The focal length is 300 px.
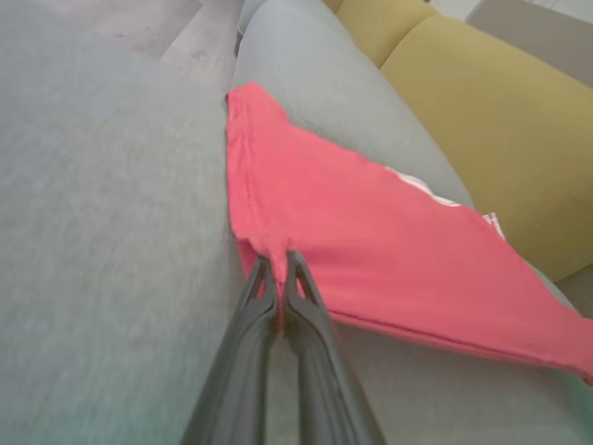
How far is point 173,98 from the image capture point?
0.230 meters

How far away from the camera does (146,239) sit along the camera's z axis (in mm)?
132

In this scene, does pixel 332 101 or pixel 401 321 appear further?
pixel 332 101

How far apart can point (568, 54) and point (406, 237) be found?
1304mm

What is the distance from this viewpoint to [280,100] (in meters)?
0.516

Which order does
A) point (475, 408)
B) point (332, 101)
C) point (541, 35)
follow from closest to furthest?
point (475, 408) < point (332, 101) < point (541, 35)

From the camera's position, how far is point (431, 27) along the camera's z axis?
127.5cm

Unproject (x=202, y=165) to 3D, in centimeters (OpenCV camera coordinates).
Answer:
(-5.9, -3.6, 18.9)

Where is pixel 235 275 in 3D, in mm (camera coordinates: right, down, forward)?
(-30, 26, 146)

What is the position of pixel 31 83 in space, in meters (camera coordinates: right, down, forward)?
(-0.148, -0.078, 0.159)

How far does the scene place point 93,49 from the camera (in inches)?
8.76

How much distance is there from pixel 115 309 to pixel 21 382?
0.034m

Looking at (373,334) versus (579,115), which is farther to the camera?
(579,115)

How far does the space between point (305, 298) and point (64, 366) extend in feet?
0.263

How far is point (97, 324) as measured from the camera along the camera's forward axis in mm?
100

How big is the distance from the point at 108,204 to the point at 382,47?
5.556 feet

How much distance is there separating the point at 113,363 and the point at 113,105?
0.159m

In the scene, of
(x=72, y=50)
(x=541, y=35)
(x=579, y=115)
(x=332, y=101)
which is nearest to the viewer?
(x=72, y=50)

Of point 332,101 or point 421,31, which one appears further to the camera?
point 421,31

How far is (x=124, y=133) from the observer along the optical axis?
0.170 metres

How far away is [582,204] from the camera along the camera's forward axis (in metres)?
0.630

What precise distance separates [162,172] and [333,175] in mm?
133

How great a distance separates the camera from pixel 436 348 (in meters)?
0.194
